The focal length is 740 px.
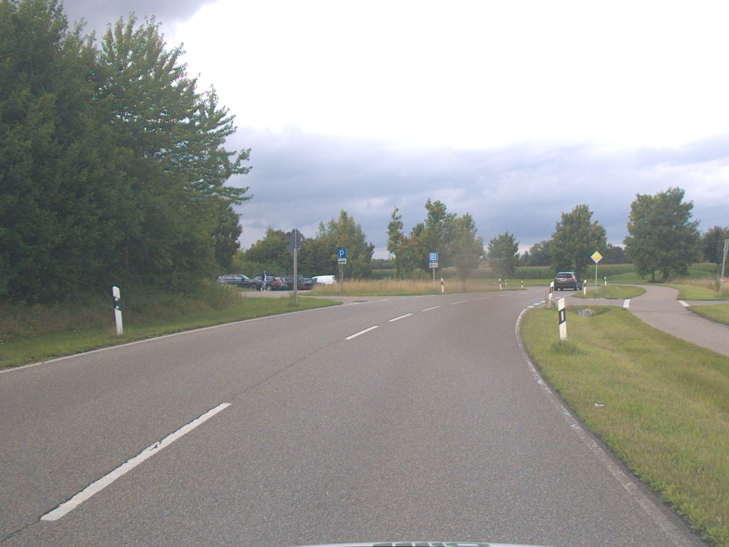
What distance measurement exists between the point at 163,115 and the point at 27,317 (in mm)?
9081

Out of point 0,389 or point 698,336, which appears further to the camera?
point 698,336

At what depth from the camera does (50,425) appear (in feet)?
23.3

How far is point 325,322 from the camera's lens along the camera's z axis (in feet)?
69.0

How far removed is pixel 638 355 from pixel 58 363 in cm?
1039

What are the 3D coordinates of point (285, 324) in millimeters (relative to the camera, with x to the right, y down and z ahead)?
(-2121, 1315, 20019)

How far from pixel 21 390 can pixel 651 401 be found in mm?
7564

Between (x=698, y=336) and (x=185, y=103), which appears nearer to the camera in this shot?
(x=698, y=336)

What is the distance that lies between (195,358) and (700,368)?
335 inches

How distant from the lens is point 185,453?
6070 mm

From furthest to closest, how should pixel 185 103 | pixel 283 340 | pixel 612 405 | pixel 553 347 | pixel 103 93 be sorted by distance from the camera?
1. pixel 185 103
2. pixel 103 93
3. pixel 283 340
4. pixel 553 347
5. pixel 612 405

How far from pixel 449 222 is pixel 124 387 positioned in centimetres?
5623

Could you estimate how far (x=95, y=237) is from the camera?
19148 mm

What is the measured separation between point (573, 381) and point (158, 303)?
18.0m

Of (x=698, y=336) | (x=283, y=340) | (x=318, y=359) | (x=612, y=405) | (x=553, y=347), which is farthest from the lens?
(x=698, y=336)

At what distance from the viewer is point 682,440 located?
6581 millimetres

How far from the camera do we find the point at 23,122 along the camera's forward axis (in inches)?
776

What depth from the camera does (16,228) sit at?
1785 cm

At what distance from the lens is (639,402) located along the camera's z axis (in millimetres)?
8438

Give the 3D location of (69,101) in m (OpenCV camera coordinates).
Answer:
(-7.86, -4.37, 19.96)

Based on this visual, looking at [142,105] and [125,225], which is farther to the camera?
[142,105]

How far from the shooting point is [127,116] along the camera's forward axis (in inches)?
1011

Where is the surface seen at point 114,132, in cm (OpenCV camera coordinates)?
(-681, -365, 2028)
